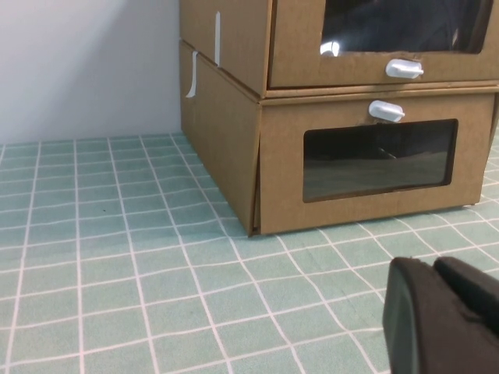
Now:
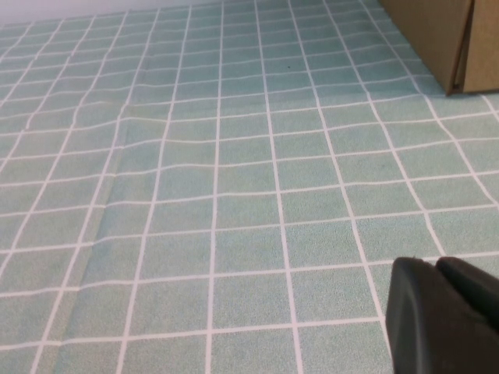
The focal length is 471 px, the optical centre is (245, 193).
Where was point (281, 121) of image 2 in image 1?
[92, 270]
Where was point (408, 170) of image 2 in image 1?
[214, 315]
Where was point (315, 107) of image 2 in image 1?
[128, 252]
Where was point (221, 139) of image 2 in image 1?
[22, 294]
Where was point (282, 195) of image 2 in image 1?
[86, 356]
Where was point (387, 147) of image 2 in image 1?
[196, 292]
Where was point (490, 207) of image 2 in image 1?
[285, 348]
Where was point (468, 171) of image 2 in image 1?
[266, 312]
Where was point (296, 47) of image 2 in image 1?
[113, 189]
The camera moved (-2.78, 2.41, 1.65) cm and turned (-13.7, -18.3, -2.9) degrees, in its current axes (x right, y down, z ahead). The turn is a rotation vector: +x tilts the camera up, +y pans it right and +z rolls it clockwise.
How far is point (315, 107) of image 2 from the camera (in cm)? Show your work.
In image 1: (128, 252)
Lens distortion: small
With the camera's turn undone = (128, 252) rotated by (13.7, 18.3, 2.9) degrees = (282, 136)
Disparity in x = 282 - 315 = -33 px
Pixels from centre = 282 - 245 = 37 px
Depth = (focal length * move right - pixels from centre * move ahead) / disparity = (471 * (-2.78) - 37 * 1.65) / (-33) = (-1309.38 - 61.05) / (-33) = -1370.43 / (-33) = 41.5 cm
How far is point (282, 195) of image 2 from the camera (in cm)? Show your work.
In image 1: (86, 356)
Lens distortion: small
With the camera's turn undone = (86, 356) rotated by (13.7, 18.3, 2.9) degrees = (242, 228)
Disparity in x = 242 - 282 = -40 px
Pixels from centre = 242 - 245 = -3 px
Depth = (focal length * move right - pixels from centre * move ahead) / disparity = (471 * (-2.78) - (-3) * 1.65) / (-40) = (-1309.38 - (-4.95)) / (-40) = -1304.43 / (-40) = 32.6 cm
